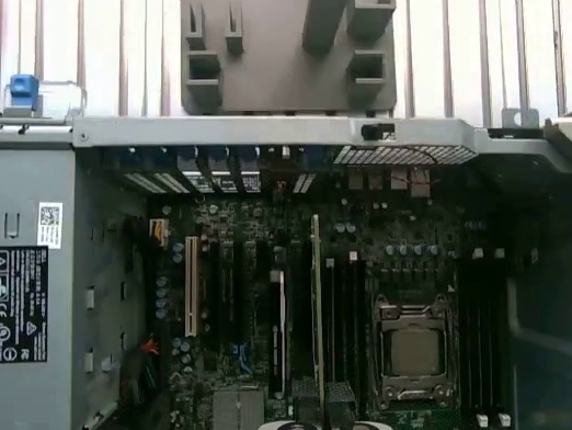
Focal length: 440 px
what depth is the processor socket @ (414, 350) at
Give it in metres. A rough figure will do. 0.38 metres
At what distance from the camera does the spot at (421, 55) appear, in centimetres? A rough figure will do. 44 centimetres
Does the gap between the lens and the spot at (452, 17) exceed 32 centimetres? yes
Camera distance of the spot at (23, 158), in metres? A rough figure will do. 0.25 metres
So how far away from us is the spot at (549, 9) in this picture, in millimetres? 453 millimetres
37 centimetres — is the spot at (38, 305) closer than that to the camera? yes
